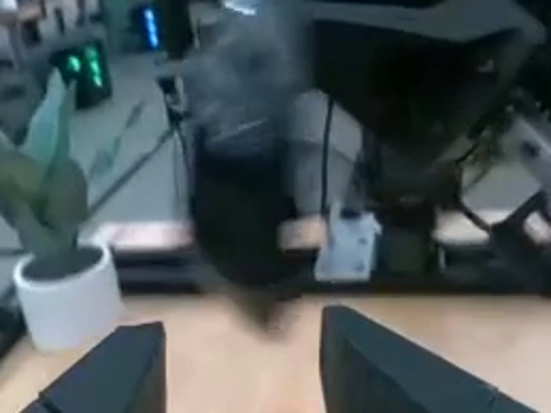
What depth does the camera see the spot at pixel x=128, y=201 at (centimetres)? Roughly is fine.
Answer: 323 cm.
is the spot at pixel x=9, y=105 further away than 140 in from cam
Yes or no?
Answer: Yes.
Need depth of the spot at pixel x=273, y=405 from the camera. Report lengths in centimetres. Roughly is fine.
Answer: 53 cm.
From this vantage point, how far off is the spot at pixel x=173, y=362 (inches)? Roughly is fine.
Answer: 23 in.
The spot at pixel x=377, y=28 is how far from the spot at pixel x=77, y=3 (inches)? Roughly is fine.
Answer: 210 in.
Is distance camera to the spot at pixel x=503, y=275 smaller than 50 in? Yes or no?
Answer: Yes.
